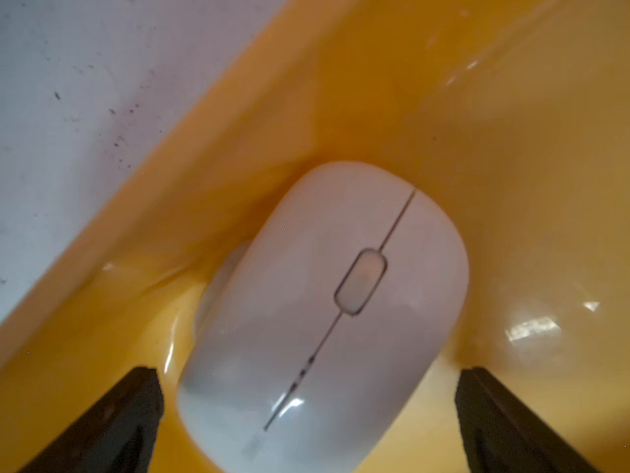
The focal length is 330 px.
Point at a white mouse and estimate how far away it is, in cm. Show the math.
Position in the image: (332, 317)
Endpoints: (233, 273), (413, 391)
Size in pixels = √((413 - 233)² + (391 - 273)²) = 215 px
Real size ≈ 5.5 cm
Depth = focal length × real size / size in pixels = 330 × 5.5 / 215 = 8.4 cm
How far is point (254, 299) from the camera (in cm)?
8.5
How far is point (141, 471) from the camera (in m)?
0.09
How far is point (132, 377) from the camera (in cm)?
8.9
